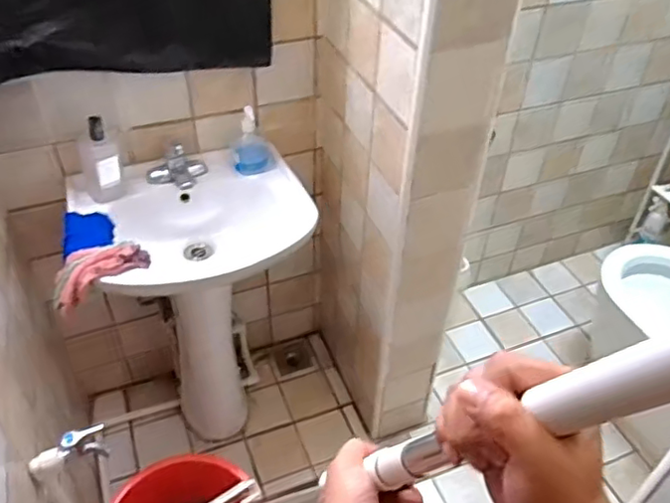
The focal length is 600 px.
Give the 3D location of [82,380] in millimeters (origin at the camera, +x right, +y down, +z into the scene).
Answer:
(-746, 379, 1774)

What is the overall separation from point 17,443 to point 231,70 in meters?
0.868

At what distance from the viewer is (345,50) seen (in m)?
1.318

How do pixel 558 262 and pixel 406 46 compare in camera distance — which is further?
pixel 558 262

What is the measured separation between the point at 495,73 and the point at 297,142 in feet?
1.972

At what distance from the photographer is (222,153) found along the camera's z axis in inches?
58.23

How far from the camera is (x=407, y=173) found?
3.815 feet

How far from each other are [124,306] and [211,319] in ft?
1.057

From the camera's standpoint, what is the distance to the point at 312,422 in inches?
72.76

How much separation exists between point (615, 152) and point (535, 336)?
0.724m

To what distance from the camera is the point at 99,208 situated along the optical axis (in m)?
1.336

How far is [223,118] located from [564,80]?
3.449ft

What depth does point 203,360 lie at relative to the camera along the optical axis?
162.8 centimetres

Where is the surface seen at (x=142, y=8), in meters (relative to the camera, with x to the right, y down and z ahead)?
(-0.376, -0.475, 1.176)

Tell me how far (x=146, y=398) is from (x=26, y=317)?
665 mm

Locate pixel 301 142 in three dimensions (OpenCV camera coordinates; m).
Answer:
(-0.086, -0.282, 1.559)

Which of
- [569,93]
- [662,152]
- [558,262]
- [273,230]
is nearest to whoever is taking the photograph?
[273,230]

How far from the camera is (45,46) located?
3.805 ft

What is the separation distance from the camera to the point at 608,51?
182.5cm

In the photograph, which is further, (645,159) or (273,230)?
(645,159)

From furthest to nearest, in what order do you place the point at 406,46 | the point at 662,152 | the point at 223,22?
the point at 662,152, the point at 223,22, the point at 406,46

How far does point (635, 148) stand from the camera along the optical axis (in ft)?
7.177

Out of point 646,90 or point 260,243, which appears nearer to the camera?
point 260,243
